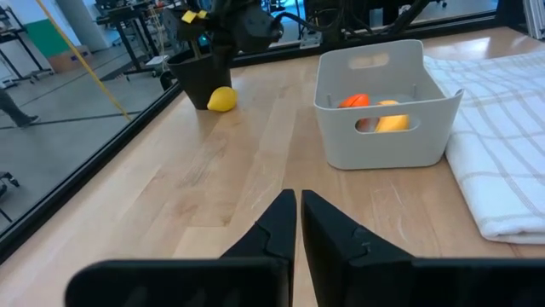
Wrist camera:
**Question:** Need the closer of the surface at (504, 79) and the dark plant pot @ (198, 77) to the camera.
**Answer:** surface at (504, 79)

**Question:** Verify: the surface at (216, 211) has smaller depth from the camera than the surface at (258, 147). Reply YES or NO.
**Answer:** YES

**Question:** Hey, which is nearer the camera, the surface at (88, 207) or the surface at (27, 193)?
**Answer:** surface at (88, 207)

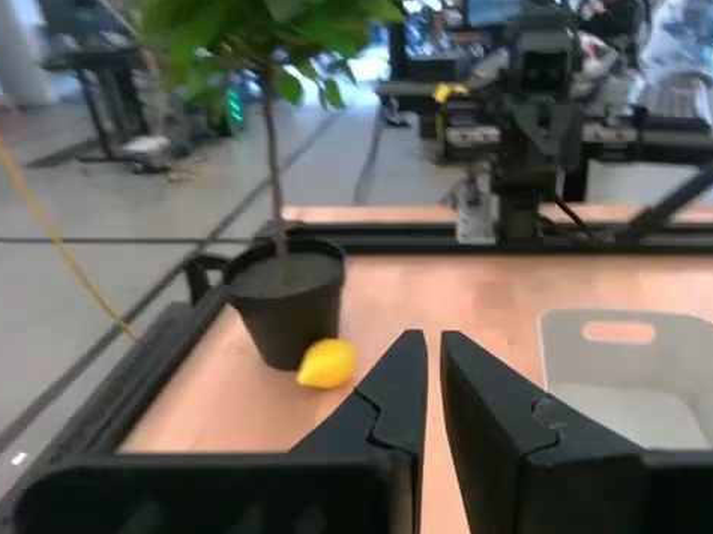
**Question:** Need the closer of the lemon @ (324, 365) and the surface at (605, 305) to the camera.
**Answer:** lemon @ (324, 365)

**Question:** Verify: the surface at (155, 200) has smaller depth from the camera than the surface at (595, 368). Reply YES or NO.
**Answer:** NO

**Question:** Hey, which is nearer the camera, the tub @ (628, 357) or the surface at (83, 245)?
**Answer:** tub @ (628, 357)

